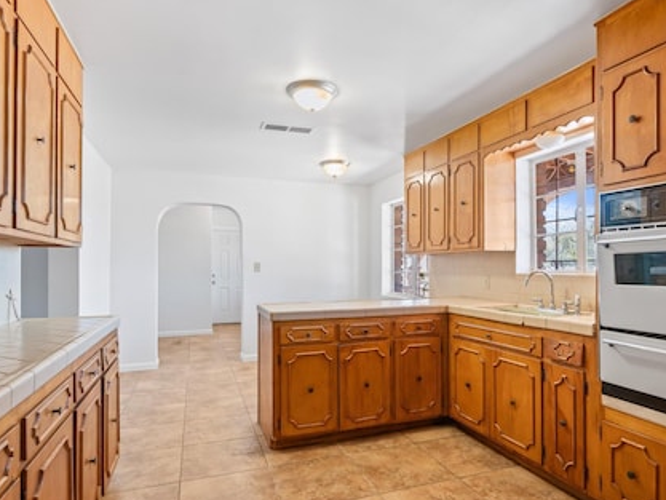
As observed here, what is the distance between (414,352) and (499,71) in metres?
1.93

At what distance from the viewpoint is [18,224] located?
1.78 metres

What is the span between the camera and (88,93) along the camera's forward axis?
319 cm

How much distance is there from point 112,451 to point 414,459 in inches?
69.7

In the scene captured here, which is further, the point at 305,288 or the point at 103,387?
the point at 305,288

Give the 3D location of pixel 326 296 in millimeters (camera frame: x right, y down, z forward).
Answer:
(-85, 687, 6370)

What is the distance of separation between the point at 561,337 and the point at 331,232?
4323 millimetres

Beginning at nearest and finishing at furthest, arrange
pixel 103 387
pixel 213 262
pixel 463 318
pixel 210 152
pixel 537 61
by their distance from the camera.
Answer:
1. pixel 103 387
2. pixel 537 61
3. pixel 463 318
4. pixel 210 152
5. pixel 213 262

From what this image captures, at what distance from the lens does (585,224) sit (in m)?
3.05

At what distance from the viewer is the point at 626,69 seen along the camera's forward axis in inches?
80.9

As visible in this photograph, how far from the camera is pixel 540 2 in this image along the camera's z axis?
2.07 meters

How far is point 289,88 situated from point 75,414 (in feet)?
7.54

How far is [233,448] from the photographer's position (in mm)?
2931

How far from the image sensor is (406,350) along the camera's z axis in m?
3.14

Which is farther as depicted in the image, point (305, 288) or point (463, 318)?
point (305, 288)

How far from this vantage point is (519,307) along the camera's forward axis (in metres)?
3.30

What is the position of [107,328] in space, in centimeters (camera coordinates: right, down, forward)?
(-117, 41, 230)

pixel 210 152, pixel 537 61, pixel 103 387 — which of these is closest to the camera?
pixel 103 387

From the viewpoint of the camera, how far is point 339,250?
6428 millimetres

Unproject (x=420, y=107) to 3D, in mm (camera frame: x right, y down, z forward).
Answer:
(670, -1067, 3410)

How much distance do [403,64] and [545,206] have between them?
1.62m

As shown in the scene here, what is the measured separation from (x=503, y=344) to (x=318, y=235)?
3899 mm
